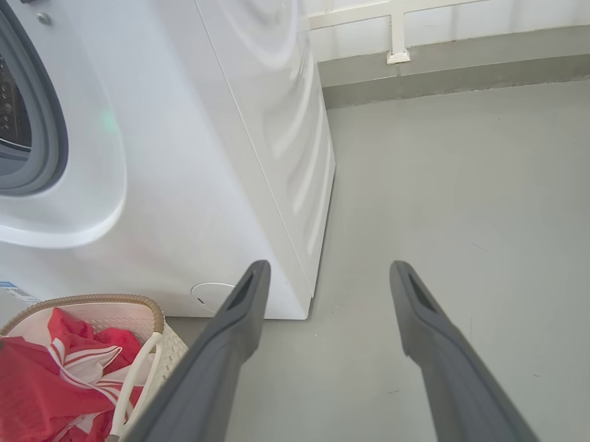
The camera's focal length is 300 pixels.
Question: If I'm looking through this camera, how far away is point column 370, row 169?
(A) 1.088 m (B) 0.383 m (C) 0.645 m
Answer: C

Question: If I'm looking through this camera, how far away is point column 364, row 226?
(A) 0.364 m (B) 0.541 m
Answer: B

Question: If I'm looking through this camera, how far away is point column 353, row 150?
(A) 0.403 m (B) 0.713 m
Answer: B

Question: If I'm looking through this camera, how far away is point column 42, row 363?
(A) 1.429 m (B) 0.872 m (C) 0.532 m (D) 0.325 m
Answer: D

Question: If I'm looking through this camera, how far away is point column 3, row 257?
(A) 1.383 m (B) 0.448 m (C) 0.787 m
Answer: B

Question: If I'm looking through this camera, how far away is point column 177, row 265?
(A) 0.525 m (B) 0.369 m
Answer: B

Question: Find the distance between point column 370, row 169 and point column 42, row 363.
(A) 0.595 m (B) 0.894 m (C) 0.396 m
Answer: A

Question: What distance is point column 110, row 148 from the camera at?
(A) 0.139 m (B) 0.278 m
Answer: B

